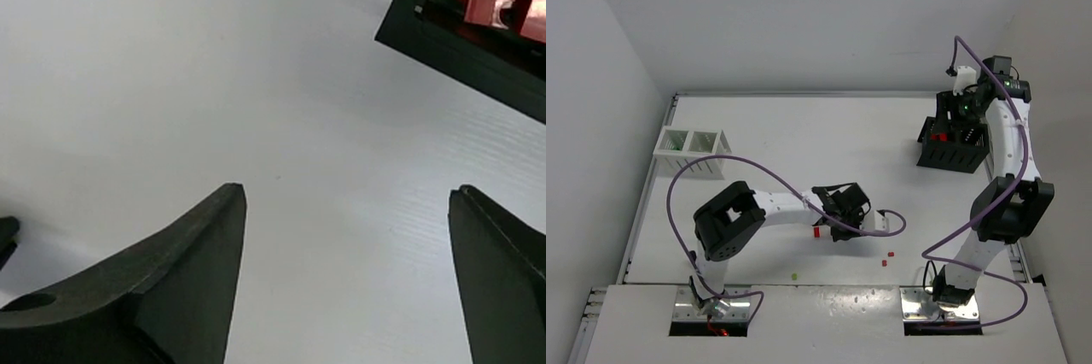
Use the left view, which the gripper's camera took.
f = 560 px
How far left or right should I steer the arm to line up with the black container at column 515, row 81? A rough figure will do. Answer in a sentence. The left/right gap between the gripper fingers and the black container at column 515, row 81 measures 7 cm to the right.
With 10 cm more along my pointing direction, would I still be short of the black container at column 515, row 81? no
